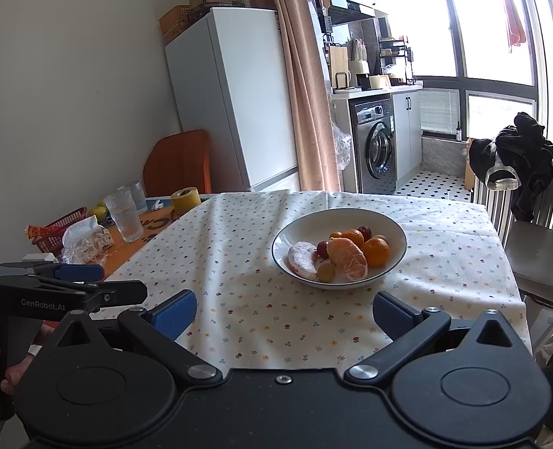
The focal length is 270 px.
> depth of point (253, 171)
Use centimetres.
125.3
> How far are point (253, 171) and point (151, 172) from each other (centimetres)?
60.6
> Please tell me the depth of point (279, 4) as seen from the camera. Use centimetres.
106.4
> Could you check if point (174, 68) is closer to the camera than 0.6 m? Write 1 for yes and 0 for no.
0
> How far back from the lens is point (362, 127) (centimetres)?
172.4
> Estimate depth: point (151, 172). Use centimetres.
139.3
